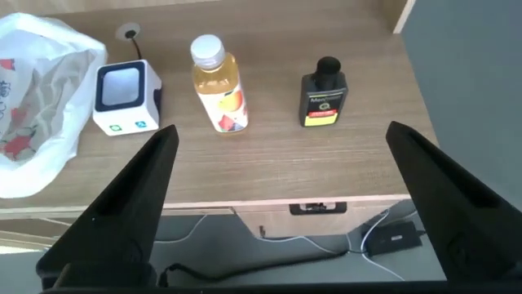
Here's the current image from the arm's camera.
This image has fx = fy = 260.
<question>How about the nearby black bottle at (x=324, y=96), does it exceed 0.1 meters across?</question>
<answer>No.</answer>
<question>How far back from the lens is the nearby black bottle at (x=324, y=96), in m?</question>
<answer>0.367 meters.</answer>
